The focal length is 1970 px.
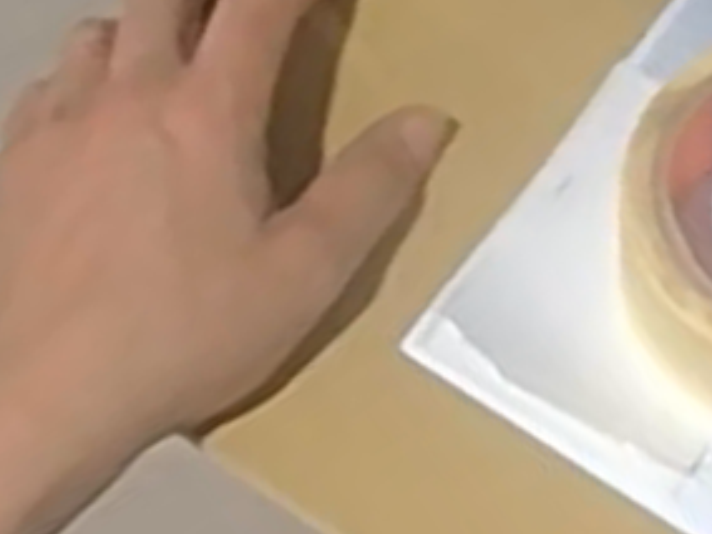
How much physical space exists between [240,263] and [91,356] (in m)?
0.045

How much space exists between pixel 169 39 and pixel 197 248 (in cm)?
7.7

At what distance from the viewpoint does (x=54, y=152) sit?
0.548 metres

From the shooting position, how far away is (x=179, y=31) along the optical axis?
56.5 cm

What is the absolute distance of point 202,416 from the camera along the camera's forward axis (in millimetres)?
518

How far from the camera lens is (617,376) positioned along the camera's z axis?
1.713 ft

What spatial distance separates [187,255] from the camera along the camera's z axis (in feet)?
1.701

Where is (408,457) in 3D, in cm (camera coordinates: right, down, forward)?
(3.4, 12.3, 127.7)

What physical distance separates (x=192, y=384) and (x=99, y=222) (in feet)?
0.166

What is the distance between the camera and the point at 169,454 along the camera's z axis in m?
1.661

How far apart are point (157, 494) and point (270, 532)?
0.099m

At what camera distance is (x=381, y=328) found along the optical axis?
1.253 metres

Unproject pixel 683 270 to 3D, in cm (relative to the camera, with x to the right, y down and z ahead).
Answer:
(8.2, 0.1, 49.0)

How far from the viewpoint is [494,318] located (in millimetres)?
536

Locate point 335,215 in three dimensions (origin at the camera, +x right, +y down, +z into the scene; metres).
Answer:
(-0.005, -0.014, 0.535)

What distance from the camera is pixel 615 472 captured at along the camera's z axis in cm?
51.3
